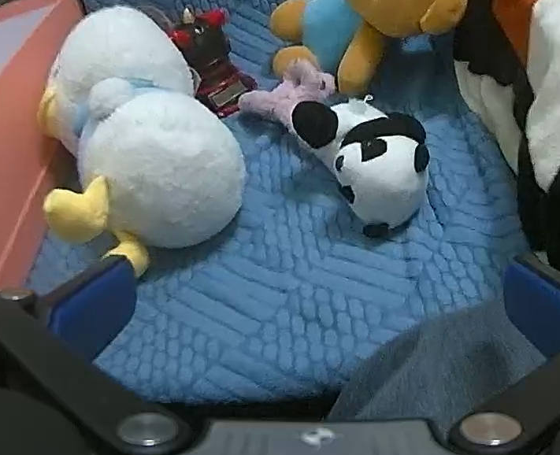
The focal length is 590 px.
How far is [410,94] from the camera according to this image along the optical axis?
1.499ft

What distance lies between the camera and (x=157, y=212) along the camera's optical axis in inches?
14.09

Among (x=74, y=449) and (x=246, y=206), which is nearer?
(x=74, y=449)

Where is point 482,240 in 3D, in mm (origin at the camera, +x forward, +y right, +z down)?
(346, 124, 11)

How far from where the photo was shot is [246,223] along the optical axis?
41.3 cm

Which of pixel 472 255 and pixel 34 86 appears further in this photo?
pixel 34 86

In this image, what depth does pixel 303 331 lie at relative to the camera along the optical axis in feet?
1.113

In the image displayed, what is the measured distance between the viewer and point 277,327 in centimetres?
34.7

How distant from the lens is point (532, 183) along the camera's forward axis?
0.976 ft

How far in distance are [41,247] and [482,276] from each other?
13.12 inches

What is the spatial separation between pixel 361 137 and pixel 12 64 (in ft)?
0.963

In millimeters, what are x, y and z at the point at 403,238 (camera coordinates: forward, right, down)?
(365, 78, 8)

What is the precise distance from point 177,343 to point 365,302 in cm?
11.7

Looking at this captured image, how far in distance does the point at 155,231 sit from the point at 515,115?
25.4 centimetres

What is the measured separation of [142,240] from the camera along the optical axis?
1.250ft

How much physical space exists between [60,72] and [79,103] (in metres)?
0.040

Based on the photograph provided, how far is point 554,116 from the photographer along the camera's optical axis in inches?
10.27

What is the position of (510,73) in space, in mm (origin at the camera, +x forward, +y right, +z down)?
(385, 166, -107)

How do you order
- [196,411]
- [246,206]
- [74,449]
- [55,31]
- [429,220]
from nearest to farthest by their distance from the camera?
[74,449] < [196,411] < [429,220] < [246,206] < [55,31]

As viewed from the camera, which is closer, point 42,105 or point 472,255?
point 472,255

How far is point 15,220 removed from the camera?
42.1cm

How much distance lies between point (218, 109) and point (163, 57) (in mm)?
107

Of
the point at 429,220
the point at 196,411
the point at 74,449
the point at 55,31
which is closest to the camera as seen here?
the point at 74,449
